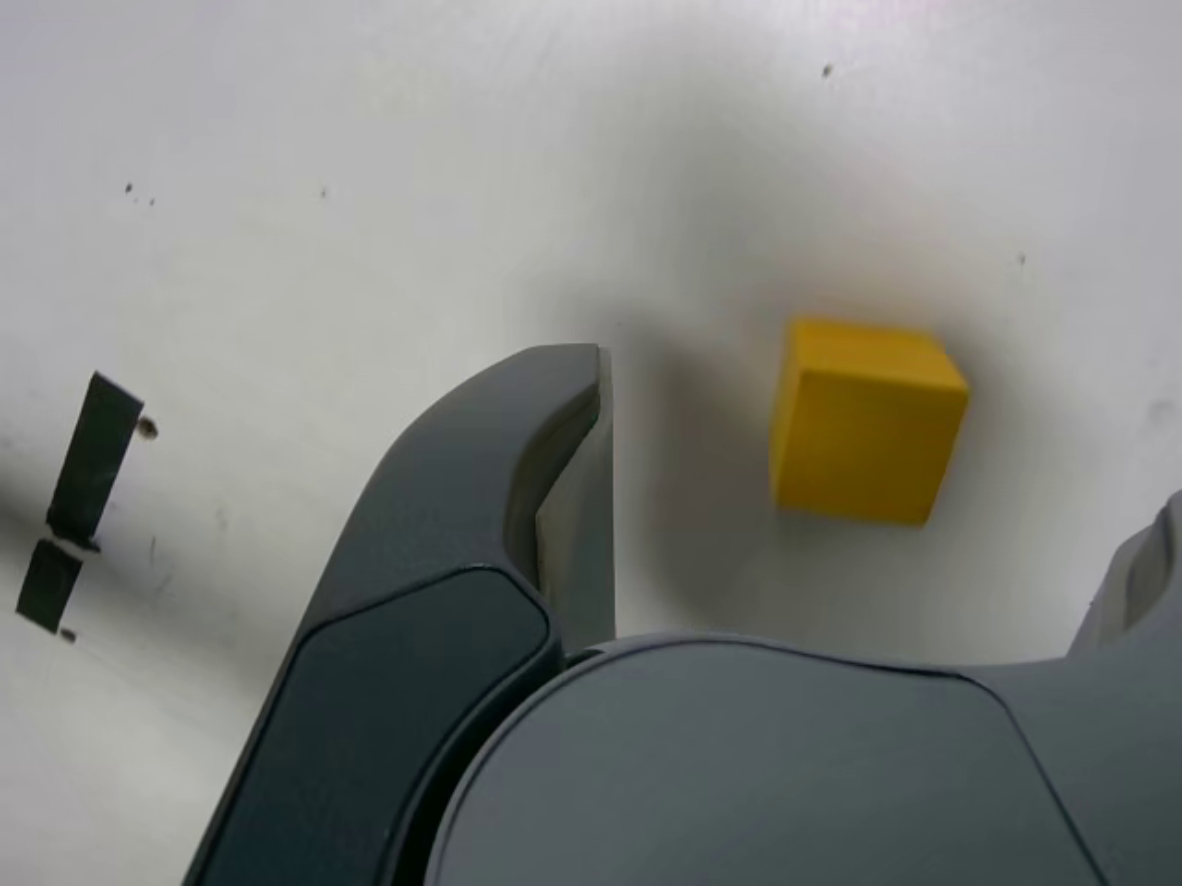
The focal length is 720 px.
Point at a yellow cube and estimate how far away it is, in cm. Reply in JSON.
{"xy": [872, 397], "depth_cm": 17.3}
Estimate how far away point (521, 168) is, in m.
0.198
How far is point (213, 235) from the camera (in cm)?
22.5
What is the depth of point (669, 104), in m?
0.183
